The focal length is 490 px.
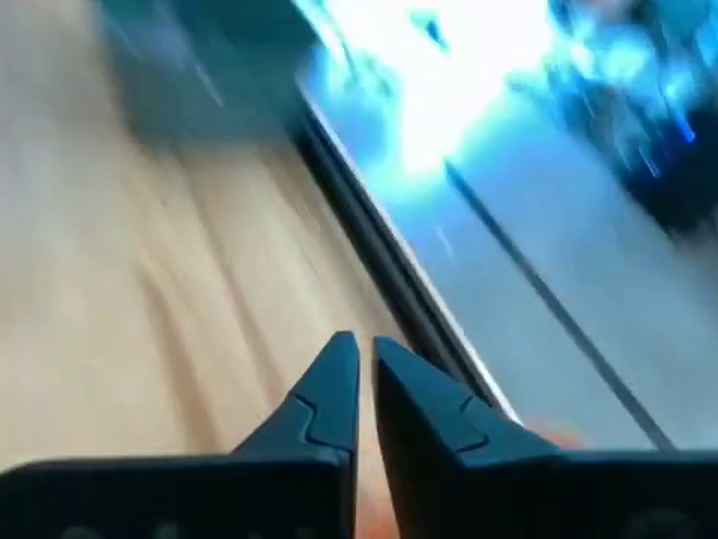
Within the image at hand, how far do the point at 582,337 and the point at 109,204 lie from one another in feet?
5.523

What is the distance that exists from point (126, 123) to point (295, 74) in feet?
0.398

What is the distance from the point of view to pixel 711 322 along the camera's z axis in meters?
1.997

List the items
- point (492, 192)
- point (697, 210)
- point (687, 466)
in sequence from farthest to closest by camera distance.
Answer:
1. point (697, 210)
2. point (492, 192)
3. point (687, 466)

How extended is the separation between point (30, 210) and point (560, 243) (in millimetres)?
1953

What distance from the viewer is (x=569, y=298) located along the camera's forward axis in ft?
5.799

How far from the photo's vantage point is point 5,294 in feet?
0.718

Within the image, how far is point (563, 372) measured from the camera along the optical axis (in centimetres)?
154.6

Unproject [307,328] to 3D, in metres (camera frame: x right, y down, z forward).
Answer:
(-0.029, 0.033, 0.271)

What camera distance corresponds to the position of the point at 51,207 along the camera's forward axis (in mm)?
256

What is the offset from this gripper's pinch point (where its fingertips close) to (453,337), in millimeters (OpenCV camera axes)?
(52, 21, 178)

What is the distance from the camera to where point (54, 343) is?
0.214 meters

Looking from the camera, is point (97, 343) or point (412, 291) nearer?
point (97, 343)

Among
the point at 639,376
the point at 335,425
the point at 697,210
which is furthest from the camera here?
the point at 697,210

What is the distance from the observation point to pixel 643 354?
173.7 centimetres

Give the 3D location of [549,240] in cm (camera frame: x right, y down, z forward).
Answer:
(74.4, -11.4, 193.4)

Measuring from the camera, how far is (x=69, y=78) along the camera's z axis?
0.319 metres

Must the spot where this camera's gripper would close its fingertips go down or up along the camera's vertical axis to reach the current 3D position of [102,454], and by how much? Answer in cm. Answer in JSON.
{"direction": "down", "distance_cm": 5.9}

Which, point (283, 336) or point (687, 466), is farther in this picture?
point (283, 336)

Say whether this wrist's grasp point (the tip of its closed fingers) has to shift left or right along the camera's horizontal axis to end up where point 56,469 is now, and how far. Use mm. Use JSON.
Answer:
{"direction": "left", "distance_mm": 25}

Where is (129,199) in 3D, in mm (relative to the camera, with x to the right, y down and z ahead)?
(-137, -41, 278)

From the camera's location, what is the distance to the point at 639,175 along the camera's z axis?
95.31 inches

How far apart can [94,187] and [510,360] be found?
1.407 m

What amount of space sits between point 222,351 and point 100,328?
5.9cm

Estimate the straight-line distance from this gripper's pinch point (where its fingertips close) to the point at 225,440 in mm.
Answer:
140

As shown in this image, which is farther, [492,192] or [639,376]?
[492,192]

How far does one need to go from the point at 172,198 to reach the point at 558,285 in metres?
1.718
